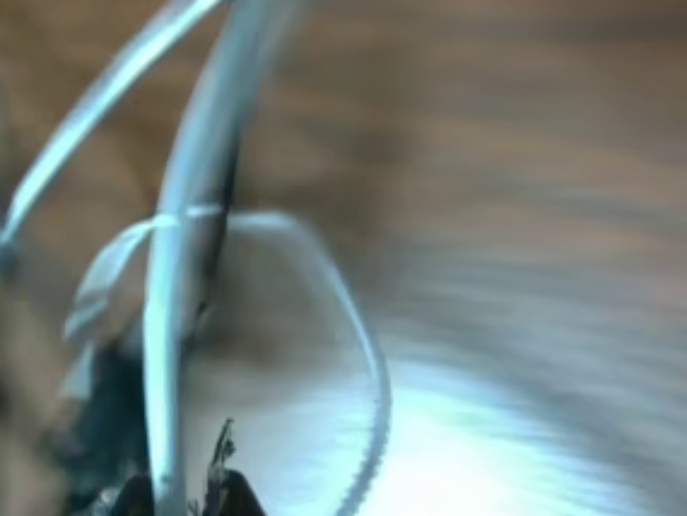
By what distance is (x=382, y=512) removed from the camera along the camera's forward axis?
209 millimetres

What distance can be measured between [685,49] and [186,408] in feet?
0.494

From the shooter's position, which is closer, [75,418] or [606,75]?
[606,75]

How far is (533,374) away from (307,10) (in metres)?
0.101

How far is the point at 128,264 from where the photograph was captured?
22.6 cm

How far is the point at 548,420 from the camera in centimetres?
19.0

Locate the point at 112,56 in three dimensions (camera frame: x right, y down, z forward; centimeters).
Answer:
(-6.6, -5.8, 21.6)

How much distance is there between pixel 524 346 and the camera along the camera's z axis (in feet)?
0.620

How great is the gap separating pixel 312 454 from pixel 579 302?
0.079 m

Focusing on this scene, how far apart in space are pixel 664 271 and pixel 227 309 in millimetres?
104

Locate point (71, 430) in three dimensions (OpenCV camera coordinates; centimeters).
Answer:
(-8.9, 5.7, 24.5)

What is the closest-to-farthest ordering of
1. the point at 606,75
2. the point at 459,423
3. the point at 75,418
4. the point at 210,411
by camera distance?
the point at 606,75
the point at 459,423
the point at 210,411
the point at 75,418

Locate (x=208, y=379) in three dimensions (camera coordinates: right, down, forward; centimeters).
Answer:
(-3.9, 3.5, 22.2)

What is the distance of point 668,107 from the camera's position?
0.562 ft

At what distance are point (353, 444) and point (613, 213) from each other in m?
0.084

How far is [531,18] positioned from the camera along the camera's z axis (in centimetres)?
17.7

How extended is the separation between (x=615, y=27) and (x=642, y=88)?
0.013m

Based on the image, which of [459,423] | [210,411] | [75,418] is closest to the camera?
[459,423]

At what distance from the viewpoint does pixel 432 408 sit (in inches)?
7.83

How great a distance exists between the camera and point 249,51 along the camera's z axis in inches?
7.91

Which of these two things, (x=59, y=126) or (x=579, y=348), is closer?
(x=579, y=348)

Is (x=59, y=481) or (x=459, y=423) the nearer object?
(x=459, y=423)

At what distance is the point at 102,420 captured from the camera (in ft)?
0.787
